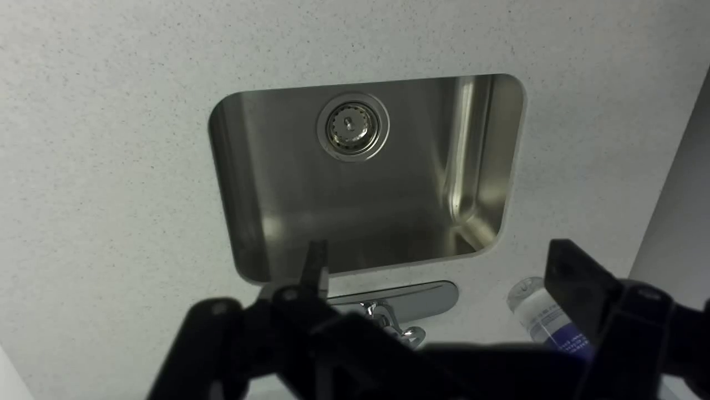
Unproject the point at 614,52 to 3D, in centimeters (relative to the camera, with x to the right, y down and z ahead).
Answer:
(30.7, -17.7, 48.5)

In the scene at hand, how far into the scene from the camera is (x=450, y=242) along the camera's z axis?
655 mm

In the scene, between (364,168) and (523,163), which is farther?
(364,168)

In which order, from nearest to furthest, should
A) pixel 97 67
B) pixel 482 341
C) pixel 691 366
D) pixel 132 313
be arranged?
pixel 691 366, pixel 97 67, pixel 132 313, pixel 482 341

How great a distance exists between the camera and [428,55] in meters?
0.445

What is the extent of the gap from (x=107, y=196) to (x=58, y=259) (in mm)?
105

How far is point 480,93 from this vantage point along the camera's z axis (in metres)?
0.609

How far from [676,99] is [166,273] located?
2.281 feet

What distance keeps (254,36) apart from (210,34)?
41mm

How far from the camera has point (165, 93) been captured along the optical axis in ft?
1.339

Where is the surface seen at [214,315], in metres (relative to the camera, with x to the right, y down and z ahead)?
(-0.036, 0.029, 0.104)

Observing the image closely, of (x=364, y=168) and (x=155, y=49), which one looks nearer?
(x=155, y=49)

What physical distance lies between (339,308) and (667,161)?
51.6cm

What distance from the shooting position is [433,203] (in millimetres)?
717

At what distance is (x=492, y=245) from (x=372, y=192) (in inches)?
8.36

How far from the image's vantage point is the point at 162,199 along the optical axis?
0.462 metres

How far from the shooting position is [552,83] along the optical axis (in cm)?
48.9

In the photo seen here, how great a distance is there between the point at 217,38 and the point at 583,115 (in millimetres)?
444

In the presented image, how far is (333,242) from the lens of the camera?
26.71 inches

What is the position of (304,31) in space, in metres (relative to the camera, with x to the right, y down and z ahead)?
(-0.052, -0.169, 0.407)

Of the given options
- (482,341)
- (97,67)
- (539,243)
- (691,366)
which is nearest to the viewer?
(691,366)

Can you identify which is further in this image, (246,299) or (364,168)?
(364,168)

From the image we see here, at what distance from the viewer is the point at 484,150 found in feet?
2.091
